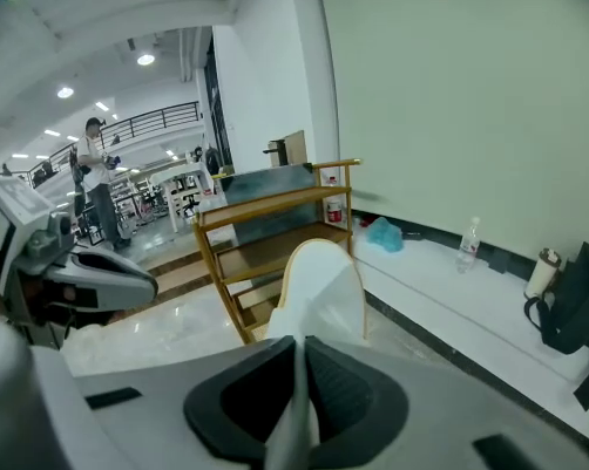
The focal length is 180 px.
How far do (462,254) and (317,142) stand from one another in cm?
93.0

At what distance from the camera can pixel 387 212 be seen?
2.913 feet

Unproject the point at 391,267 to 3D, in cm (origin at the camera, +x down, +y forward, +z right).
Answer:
(15.4, 76.8, 46.6)

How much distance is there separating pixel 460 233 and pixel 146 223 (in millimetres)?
4720

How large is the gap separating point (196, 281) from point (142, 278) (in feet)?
4.813

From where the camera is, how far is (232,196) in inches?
33.30

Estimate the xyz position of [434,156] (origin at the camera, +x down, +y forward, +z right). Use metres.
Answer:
(-0.340, 0.589, 0.581)

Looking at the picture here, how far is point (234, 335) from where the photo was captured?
36.03 inches

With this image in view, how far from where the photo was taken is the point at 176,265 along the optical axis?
155.7 cm

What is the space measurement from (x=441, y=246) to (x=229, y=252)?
110.6cm

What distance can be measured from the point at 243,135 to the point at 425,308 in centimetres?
254.6

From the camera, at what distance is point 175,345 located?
0.861m

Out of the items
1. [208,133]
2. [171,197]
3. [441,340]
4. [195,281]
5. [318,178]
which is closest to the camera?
[441,340]

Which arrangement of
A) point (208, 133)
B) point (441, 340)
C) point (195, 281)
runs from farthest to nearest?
point (208, 133) > point (195, 281) > point (441, 340)

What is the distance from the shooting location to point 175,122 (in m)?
5.436

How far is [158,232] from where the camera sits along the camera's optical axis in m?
2.256

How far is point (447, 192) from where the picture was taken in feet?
1.928

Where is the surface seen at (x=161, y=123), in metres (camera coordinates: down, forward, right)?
(-4.286, 5.209, -5.019)

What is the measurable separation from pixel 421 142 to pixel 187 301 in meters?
1.816

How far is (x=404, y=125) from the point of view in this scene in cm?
65.2

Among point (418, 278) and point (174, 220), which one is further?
point (174, 220)

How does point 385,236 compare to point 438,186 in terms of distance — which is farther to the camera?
point 385,236

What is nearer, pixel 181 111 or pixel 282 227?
pixel 282 227
